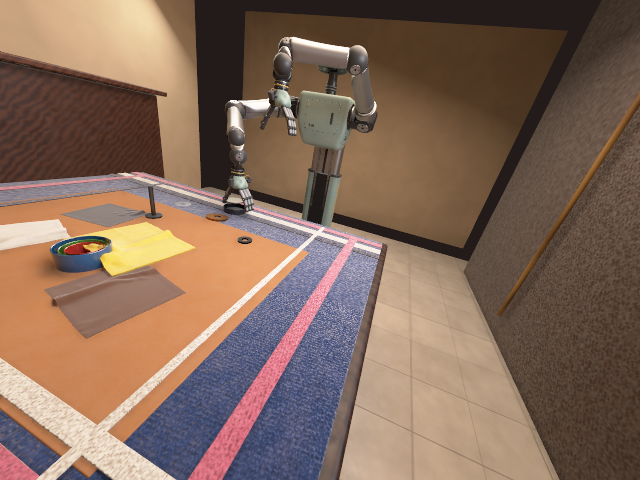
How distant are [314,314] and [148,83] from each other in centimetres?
323.4

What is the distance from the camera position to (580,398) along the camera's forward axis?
40.44 inches

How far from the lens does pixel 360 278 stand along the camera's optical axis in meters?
0.832

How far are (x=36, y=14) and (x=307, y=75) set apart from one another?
266.8 cm

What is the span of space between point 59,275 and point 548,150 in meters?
2.872

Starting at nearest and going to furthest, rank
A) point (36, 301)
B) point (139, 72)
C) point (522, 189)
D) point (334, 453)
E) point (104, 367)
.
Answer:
point (334, 453) → point (104, 367) → point (36, 301) → point (522, 189) → point (139, 72)

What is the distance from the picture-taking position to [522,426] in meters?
1.194

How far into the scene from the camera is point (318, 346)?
534 mm

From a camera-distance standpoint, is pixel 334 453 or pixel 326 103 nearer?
pixel 334 453

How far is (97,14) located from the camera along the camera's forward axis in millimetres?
1984

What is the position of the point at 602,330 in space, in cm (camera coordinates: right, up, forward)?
(124.9, -40.0, 102.4)

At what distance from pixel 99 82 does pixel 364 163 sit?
295.4 centimetres

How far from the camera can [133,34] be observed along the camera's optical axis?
2254 millimetres

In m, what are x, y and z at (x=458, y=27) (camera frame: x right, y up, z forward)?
(1.618, 2.483, 2.706)

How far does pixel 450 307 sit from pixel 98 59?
150.97 inches

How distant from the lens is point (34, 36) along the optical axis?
5.617ft

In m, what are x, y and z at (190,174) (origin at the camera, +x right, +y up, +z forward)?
(-1.865, 0.943, 3.336)

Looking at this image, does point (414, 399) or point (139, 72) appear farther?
point (139, 72)

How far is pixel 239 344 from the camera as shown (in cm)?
50.2

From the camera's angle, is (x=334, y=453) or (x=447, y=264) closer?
(x=334, y=453)

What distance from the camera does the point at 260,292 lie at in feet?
2.182

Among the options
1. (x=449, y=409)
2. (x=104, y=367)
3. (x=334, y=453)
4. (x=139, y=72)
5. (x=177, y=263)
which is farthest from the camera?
(x=139, y=72)

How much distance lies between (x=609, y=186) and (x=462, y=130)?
2.173m
